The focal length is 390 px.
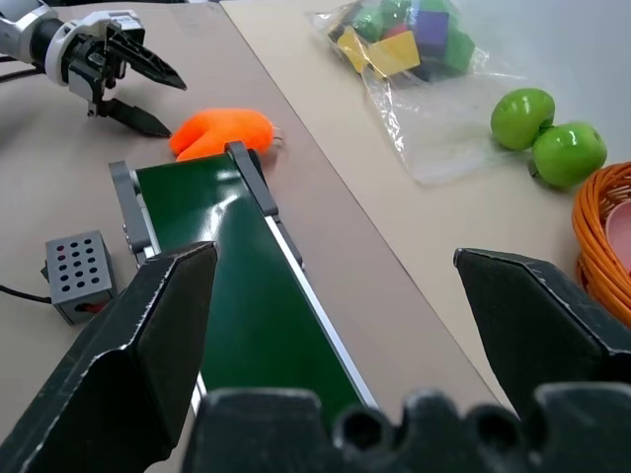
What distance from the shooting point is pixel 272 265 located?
0.892 feet

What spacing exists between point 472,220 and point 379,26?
30.3cm

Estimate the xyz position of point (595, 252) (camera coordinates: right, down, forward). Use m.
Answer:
(0.234, 0.013, 0.325)

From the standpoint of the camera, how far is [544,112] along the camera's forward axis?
46.2 cm

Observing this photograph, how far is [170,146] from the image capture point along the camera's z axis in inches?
16.14

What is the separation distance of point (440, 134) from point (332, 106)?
0.146 metres

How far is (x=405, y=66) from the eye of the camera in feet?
1.770

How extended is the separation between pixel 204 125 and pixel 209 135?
20mm

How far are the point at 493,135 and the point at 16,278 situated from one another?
1.786 feet

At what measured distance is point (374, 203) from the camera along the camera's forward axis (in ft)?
1.375

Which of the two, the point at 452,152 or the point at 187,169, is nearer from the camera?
the point at 187,169

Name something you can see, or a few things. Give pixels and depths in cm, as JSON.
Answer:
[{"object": "belt", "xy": [258, 296], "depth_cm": 25.3}]

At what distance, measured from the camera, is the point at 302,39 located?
2.041ft

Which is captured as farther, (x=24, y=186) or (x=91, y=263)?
(x=24, y=186)

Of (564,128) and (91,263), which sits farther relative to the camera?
(564,128)

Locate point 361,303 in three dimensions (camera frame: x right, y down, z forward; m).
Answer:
(0.040, 0.058, 0.339)

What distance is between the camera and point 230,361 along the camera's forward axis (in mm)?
221

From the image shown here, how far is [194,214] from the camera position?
28.9 centimetres
